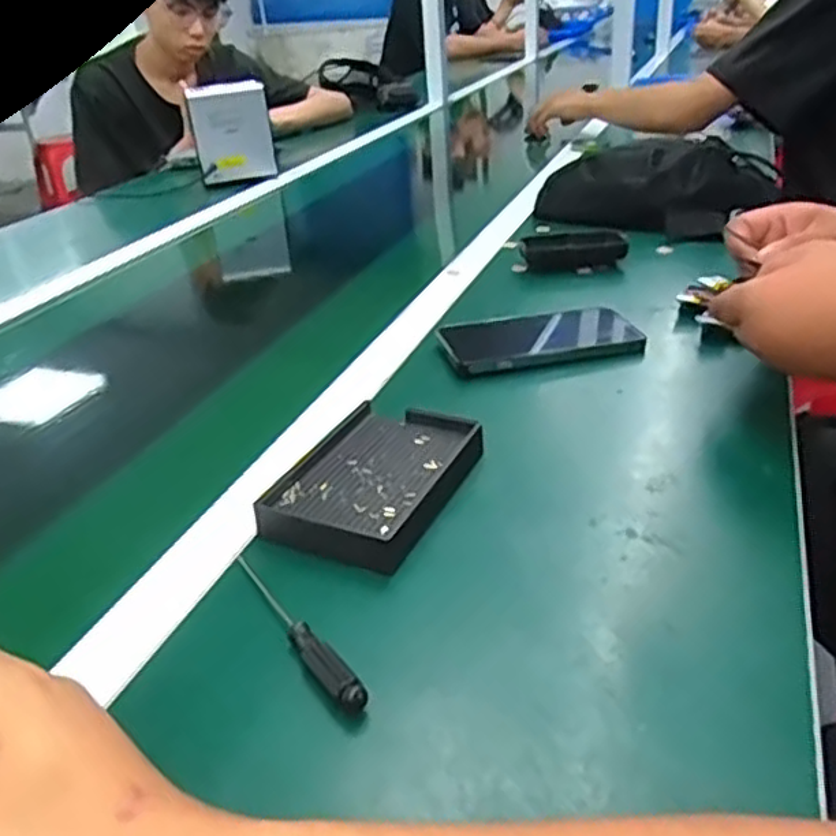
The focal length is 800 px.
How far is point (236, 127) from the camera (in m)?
1.263
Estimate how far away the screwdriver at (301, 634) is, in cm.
39.5
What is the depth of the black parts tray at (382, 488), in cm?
49.2
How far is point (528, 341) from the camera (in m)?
0.660
